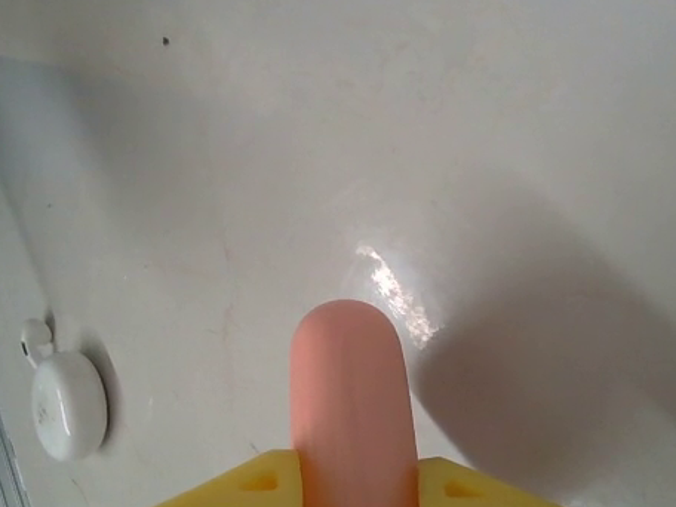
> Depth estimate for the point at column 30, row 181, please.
316mm
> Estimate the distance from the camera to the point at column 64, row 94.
280mm
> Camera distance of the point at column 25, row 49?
313mm
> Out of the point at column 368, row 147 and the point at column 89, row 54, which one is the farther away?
the point at column 89, row 54
